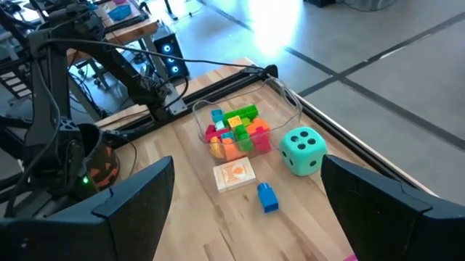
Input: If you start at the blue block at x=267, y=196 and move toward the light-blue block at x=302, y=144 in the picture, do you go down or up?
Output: Up.
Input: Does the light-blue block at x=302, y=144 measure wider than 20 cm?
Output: No.
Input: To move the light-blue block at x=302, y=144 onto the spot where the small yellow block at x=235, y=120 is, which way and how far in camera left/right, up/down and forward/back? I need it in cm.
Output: Left 14.4 cm, up 5.6 cm, forward 13.2 cm.
